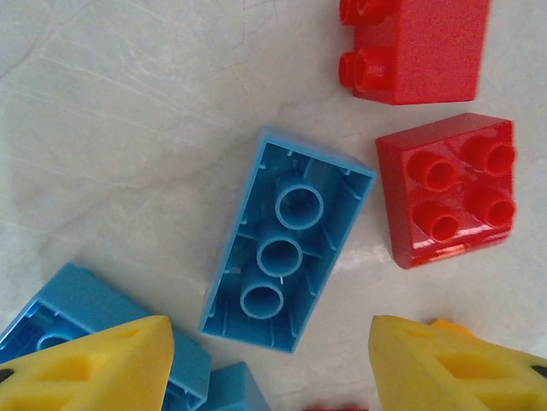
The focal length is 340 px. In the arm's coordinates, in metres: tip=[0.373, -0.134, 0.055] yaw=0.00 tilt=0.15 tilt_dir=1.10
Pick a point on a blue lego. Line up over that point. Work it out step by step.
Blue lego: pixel (272, 278)
Where the gripper would land: (268, 309)
Gap right in the image: about 0.001 m
Gap up in the image: about 0.010 m
Image right, in the arm's axes = (cos(yaw), sin(yaw)) = (cos(0.00), sin(0.00)) = (1.000, 0.000)
Image up, in the arm's axes = (-sin(yaw), cos(yaw)) = (0.000, 1.000)
Move = gap right * image right + gap up * image up = 0.001 * (1.000, 0.000) + 0.010 * (0.000, 1.000) = (0.001, 0.010) m
New position = tip + move = (0.373, -0.134) + (0.001, 0.010) = (0.374, -0.124) m
Length of the move = sqrt(0.001^2 + 0.010^2) = 0.010 m
Already lined up (within 0.02 m)? 0.010 < 0.02, so yes
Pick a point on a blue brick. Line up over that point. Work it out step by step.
Blue brick: pixel (234, 391)
Where the gripper would land: (268, 309)
Gap right in the image: about -0.013 m
Gap up in the image: about -0.045 m
Image right, in the arm's axes = (cos(yaw), sin(yaw)) = (cos(0.00), sin(0.00)) = (1.000, 0.000)
Image up, in the arm's axes = (-sin(yaw), cos(yaw)) = (0.000, 1.000)
Move = gap right * image right + gap up * image up = -0.013 * (1.000, 0.000) + (-0.045) * (0.000, 1.000) = (-0.013, -0.045) m
New position = tip + move = (0.373, -0.134) + (-0.013, -0.045) = (0.360, -0.179) m
Length of the move = sqrt((-0.013)^2 + (-0.045)^2) = 0.047 m
Already lined up (within 0.02 m)? 0.047 >= 0.02, so no
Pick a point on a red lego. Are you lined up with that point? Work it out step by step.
Red lego: pixel (447, 169)
Where the gripper would land: (268, 309)
Gap right in the image: about 0.048 m
Gap up in the image: about 0.044 m
Image right, in the arm's axes = (cos(yaw), sin(yaw)) = (cos(0.00), sin(0.00)) = (1.000, 0.000)
Image up, in the arm's axes = (-sin(yaw), cos(yaw)) = (0.000, 1.000)
Move = gap right * image right + gap up * image up = 0.048 * (1.000, 0.000) + 0.044 * (0.000, 1.000) = (0.048, 0.044) m
New position = tip + move = (0.373, -0.134) + (0.048, 0.044) = (0.421, -0.090) m
Length of the move = sqrt(0.048^2 + 0.044^2) = 0.065 m
Lined up (within 0.02 m)? 0.065 >= 0.02, so no
